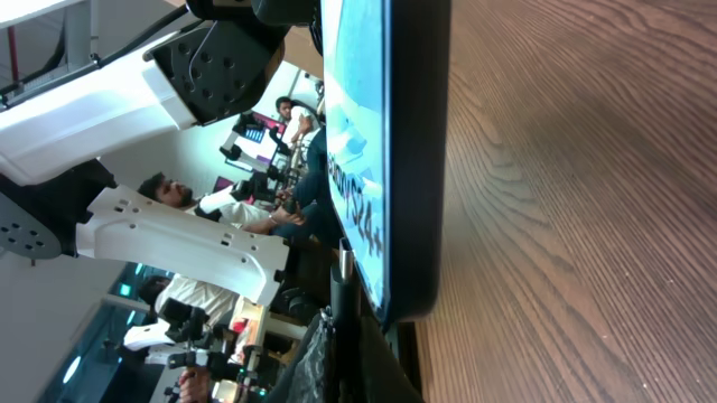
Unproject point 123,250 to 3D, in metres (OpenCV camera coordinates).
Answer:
(-0.231, 0.050, 0.360)

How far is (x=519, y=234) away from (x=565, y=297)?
0.256 feet

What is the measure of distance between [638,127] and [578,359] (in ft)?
0.556

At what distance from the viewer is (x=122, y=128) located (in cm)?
27.9

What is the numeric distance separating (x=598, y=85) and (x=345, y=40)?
330 mm

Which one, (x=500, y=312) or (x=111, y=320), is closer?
(x=500, y=312)

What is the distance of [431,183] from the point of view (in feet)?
0.151

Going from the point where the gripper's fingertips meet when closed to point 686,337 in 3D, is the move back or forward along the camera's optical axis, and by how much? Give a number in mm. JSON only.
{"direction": "forward", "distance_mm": 95}

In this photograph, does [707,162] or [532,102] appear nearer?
[707,162]

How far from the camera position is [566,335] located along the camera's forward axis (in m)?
0.251

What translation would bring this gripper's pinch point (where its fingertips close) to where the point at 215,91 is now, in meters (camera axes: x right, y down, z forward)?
(-0.092, -0.106, 0.144)

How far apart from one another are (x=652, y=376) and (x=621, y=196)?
4.56 inches

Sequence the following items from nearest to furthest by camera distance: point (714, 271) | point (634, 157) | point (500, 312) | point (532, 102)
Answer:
point (714, 271), point (634, 157), point (500, 312), point (532, 102)

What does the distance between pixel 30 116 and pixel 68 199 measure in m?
0.084

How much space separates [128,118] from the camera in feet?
0.900

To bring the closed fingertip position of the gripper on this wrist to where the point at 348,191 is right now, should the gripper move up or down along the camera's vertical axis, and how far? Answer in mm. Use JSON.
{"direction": "up", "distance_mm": 36}

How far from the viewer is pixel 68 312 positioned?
3.808m

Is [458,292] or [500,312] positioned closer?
[500,312]

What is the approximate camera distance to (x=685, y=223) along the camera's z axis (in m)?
0.209

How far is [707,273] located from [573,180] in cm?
11.8

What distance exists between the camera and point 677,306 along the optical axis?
19.8 cm

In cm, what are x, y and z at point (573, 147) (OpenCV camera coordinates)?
(18.6, -4.5, 30.9)

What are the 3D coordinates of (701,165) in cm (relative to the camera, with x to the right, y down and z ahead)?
(20.5, -2.0, 21.3)

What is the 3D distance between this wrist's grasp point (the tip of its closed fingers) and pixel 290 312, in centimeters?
31.4

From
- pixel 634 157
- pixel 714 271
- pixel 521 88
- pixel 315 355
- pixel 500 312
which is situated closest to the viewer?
pixel 315 355

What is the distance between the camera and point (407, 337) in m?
0.425

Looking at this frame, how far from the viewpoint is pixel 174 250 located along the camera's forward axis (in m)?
0.376
